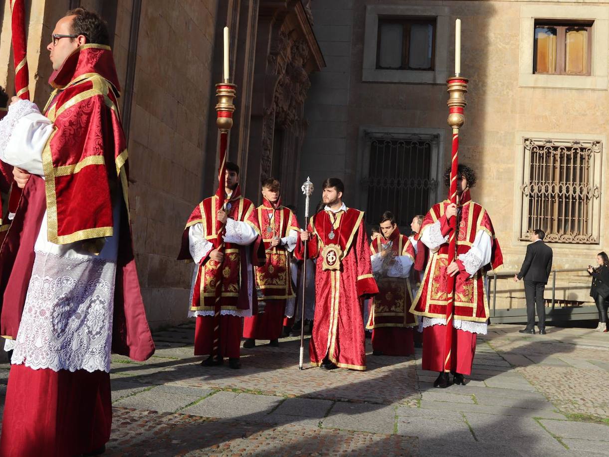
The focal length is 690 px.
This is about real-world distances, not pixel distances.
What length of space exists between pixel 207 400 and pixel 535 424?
220cm

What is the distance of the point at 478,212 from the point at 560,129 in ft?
38.7

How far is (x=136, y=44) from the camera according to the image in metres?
8.49

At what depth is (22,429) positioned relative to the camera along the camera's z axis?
9.13ft

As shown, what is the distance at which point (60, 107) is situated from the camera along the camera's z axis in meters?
3.09

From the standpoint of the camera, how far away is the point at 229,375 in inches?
233

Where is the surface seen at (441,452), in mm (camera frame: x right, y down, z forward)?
(724, 1183, 3634)

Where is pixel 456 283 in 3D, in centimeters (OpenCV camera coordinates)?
(136, 49, 617)

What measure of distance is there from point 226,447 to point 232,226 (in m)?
3.32

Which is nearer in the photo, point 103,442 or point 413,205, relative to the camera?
point 103,442

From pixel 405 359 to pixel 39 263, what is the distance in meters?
5.66

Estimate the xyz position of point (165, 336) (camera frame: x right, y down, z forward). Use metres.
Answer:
(-1.74, 1.35, 8.71)

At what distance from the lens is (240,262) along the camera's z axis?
6.80m

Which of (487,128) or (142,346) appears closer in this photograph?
(142,346)

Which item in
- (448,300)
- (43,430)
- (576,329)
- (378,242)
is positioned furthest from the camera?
(576,329)

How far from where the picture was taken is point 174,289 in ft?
33.4

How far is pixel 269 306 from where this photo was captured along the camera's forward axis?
8.59 m

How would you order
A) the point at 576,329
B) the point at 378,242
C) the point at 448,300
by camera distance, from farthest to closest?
the point at 576,329 → the point at 378,242 → the point at 448,300

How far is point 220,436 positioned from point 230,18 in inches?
374

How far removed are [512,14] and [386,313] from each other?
11.8 m

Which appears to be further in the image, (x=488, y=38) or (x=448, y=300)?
(x=488, y=38)

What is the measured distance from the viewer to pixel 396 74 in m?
17.4

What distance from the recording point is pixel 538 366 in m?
7.69
